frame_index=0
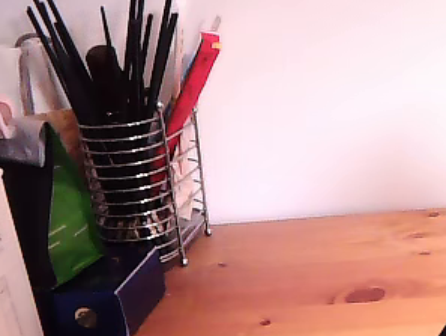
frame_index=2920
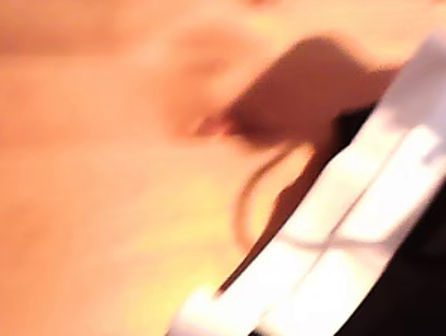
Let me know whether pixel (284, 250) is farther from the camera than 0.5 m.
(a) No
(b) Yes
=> (a) No
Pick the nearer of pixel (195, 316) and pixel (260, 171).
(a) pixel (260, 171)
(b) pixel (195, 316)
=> (b) pixel (195, 316)
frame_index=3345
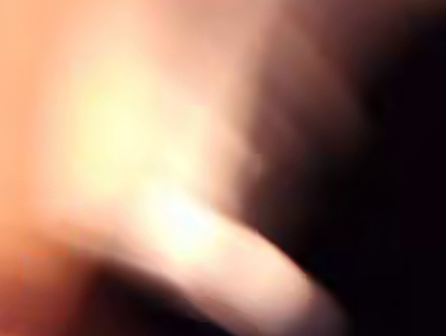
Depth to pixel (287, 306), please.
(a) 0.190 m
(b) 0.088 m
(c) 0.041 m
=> (a) 0.190 m
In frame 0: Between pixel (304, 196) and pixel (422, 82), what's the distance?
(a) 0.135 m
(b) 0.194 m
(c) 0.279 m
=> (b) 0.194 m
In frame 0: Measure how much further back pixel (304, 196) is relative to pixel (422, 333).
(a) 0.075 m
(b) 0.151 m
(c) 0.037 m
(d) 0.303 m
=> (d) 0.303 m
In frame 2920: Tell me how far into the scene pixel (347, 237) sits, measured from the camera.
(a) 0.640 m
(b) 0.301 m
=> (b) 0.301 m
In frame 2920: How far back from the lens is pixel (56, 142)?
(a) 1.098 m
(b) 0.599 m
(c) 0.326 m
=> (c) 0.326 m
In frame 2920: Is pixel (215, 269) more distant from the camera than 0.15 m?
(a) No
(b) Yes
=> (b) Yes
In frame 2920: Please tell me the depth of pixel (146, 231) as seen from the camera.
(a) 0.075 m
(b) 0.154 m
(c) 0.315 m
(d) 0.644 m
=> (c) 0.315 m
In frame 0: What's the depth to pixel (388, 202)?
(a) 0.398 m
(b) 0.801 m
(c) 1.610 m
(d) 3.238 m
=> (b) 0.801 m
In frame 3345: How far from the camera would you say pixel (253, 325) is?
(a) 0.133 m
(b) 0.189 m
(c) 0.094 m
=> (b) 0.189 m
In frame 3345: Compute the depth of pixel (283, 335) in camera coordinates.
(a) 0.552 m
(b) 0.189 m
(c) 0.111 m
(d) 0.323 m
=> (b) 0.189 m
